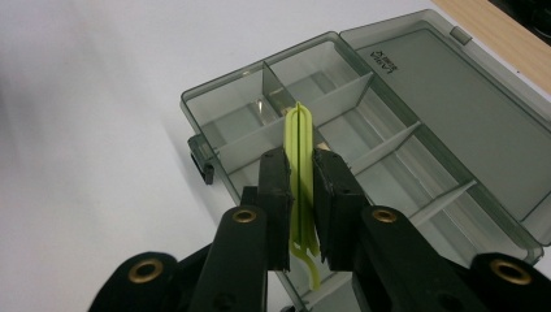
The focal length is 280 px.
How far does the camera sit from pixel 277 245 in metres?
0.067

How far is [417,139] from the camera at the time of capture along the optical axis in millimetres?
197

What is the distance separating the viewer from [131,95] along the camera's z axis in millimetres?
231

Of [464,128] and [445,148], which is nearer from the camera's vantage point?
[445,148]

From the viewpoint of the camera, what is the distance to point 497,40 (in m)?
0.298

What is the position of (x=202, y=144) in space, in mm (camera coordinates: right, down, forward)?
(-45, -7, 175)

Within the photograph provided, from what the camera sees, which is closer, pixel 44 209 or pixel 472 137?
pixel 44 209

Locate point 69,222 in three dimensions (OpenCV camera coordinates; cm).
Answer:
(-13.5, 4.4, 18.4)

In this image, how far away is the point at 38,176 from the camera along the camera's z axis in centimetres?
19.6

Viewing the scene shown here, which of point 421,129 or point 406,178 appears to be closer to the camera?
point 421,129

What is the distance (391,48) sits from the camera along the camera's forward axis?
0.834 feet

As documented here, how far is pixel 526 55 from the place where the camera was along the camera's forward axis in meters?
0.289

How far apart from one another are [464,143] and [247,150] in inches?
6.77

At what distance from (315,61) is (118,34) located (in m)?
0.183

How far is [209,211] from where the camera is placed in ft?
0.633

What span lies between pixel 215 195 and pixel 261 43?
153 mm

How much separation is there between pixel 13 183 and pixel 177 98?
126 millimetres
